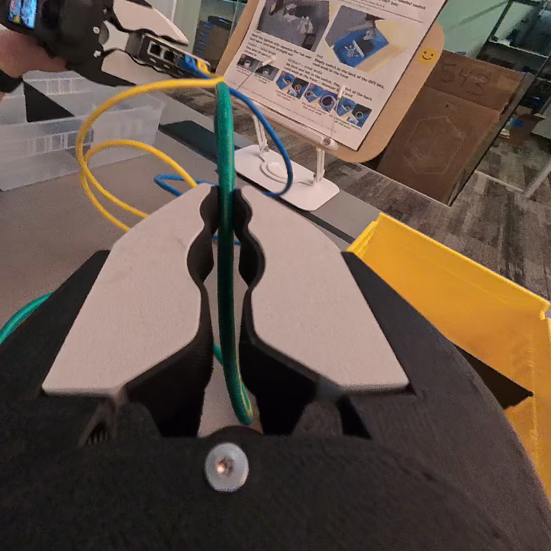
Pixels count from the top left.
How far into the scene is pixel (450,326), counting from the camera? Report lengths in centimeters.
It's roughly 55.1 cm from the lens.

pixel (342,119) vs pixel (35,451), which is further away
Looks like pixel (342,119).

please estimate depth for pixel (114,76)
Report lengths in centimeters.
Around 34.3 cm.

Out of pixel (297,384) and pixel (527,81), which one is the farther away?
pixel (527,81)

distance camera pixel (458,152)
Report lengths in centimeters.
Pixel (458,152) sits about 263.8 cm away.

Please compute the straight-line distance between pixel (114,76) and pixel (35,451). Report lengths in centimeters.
Roughly 39.6 cm in a straight line.

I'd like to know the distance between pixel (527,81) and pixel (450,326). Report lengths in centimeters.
Roughly 253.9 cm in a straight line.

